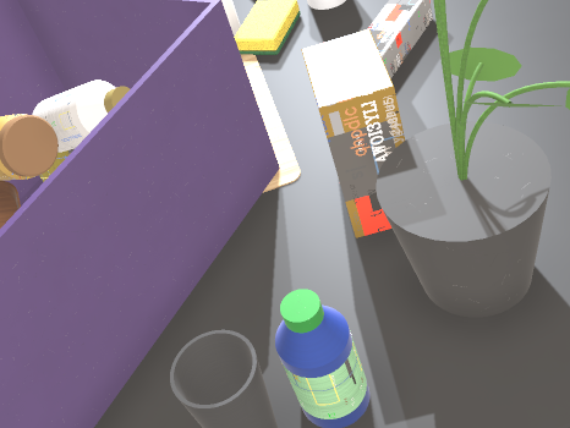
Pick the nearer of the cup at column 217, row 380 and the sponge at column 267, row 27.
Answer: The cup
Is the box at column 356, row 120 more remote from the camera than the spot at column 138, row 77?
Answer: No
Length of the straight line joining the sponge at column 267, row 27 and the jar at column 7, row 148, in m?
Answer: ~0.426m
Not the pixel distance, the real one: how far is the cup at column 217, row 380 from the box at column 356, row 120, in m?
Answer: ~0.246m
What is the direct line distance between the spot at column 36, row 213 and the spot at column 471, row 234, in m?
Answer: ~0.326m
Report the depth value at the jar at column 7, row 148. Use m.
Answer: ~0.753m
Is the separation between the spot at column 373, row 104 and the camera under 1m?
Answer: Yes
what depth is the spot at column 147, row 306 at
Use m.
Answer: ~0.751m
